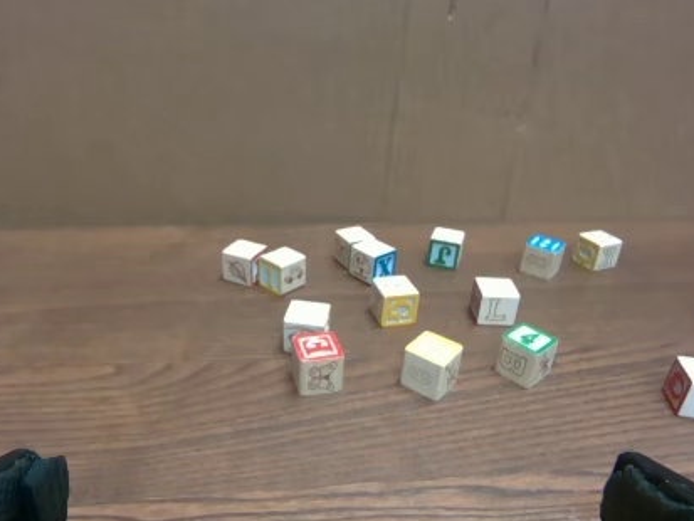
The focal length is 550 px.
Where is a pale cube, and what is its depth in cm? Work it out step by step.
Position in the image: (241, 254)
Edges: (235, 281), (247, 241)
Size in the image = sqrt((247 - 235)^2 + (281 - 241)^2) = 42 px
Real size ≈ 3.8 cm
Depth = focal length * real size / size in the image = 550 * 3.8 / 42 = 49.8 cm
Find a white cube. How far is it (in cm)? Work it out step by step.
Position in the image: (496, 294)
Edges: (471, 301), (518, 301)
Size in the image = 518 - 471 = 47 px
Real size ≈ 3.7 cm
Depth = focal length * real size / size in the image = 550 * 3.7 / 47 = 43.3 cm
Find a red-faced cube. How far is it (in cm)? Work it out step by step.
Position in the image: (320, 353)
Edges: (318, 333), (318, 394)
Size in the image = 394 - 333 = 61 px
Real size ≈ 4.1 cm
Depth = focal length * real size / size in the image = 550 * 4.1 / 61 = 37.0 cm
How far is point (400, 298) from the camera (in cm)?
43.5
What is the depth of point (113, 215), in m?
0.617
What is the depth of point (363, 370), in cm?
39.6
